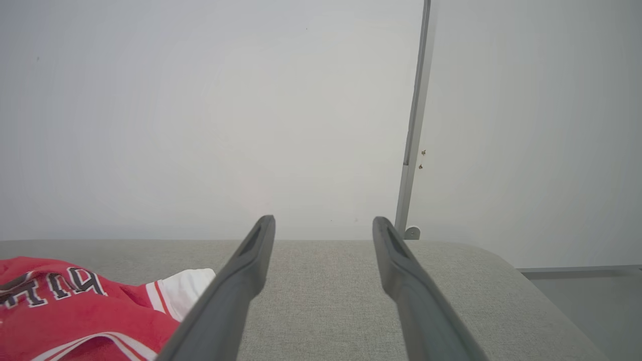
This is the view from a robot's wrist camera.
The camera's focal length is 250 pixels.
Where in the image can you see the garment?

(75, 311)

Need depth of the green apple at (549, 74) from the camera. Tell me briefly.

This photo doesn't show any green apple.

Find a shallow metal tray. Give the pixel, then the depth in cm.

There isn't a shallow metal tray in this view.

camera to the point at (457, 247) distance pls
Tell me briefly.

Depth: 46.7 cm.

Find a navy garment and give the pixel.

This image doesn't seem to have a navy garment in it.

